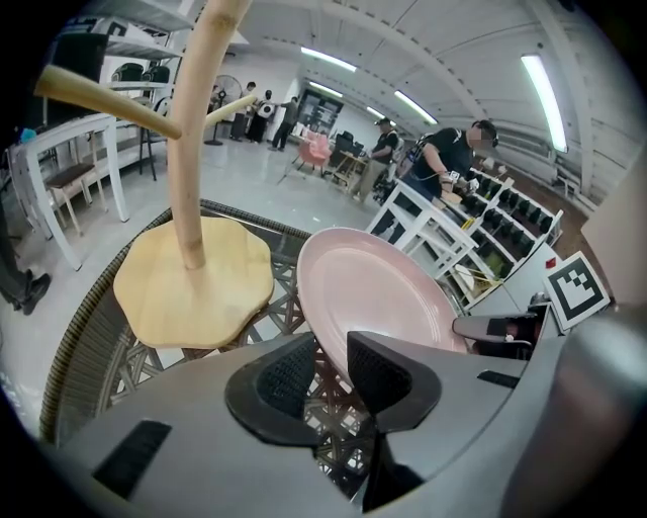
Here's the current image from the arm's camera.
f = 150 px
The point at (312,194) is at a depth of 2.17m.
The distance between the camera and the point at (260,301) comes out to 0.13m.
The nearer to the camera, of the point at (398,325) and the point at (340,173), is the point at (398,325).
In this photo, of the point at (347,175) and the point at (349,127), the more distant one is the point at (349,127).
